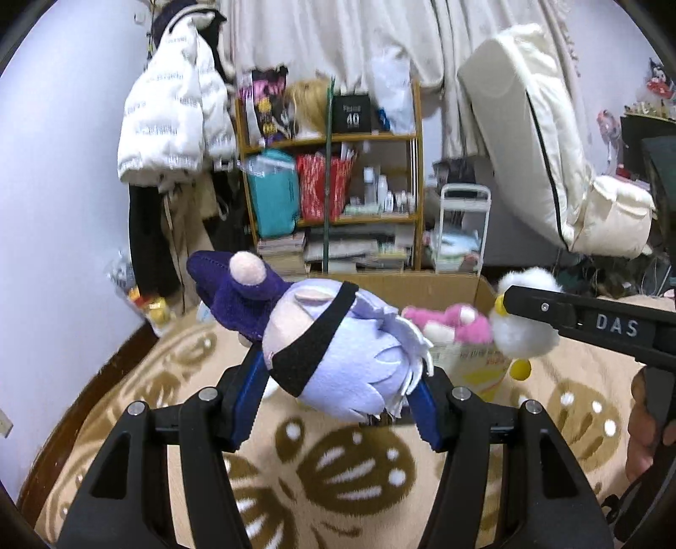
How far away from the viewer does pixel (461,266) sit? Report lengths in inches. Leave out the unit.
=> 34.2
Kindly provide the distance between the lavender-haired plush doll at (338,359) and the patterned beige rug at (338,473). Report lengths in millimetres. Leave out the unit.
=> 213
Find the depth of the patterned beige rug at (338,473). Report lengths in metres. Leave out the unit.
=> 0.207
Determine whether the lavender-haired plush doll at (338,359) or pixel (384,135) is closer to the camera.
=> lavender-haired plush doll at (338,359)
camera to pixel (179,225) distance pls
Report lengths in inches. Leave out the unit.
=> 34.3
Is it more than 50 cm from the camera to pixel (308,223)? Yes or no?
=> yes
